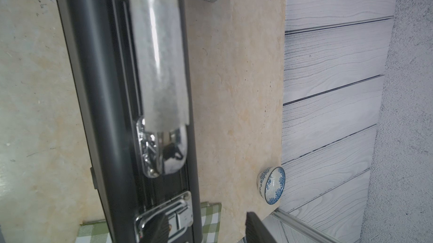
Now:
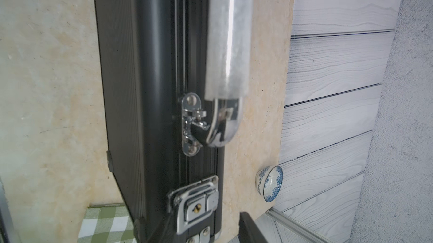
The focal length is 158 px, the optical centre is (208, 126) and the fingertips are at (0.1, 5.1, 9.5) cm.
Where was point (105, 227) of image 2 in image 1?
out of view
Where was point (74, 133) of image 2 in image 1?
[61, 154]
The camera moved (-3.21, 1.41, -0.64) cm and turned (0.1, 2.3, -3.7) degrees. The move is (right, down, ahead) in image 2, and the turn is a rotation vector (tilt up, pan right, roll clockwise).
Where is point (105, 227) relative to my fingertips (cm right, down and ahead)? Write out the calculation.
In image 1: out of view, so can't triangulate
Depth by eye ≈ 26.1 cm
Right of the camera ≈ -17.1 cm
Down from the camera ≈ 15.6 cm
Offset = (right, down, depth) - fingertips = (-17.1, 15.6, 26.1) - (0.1, 5.1, 9.5) = (-17.2, 10.5, 16.6) cm
Between the fingers? no
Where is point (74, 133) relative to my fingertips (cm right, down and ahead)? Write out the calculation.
In image 1: (61, 154)
Lens distortion: small
Corrected for the turn = (61, 154) rotated by (-0.1, -2.3, 3.7) degrees = (47, 145)
Disparity in x = 47 - 74 = -27 px
Pixels from centre = 47 - 208 = -161 px
Depth = (focal length × move right - pixels from centre × move ahead) / disparity = (158 × (-3.21) - (-161) × (-0.64)) / (-27) = (-507.18 - 103.04) / (-27) = -610.22 / (-27) = 22.6 cm
Right of the camera = (x - centre x) × depth / focal length = (74 - 208) × 22.6 / 158 = -19.2 cm
Down from the camera = (y - centre y) × depth / focal length = (133 - 126) × 22.6 / 158 = 1.0 cm
Offset = (right, down, depth) - fingertips = (-19.2, 1.0, 22.6) - (0.1, 5.1, 9.5) = (-19.3, -4.1, 13.1) cm
Between the fingers? no
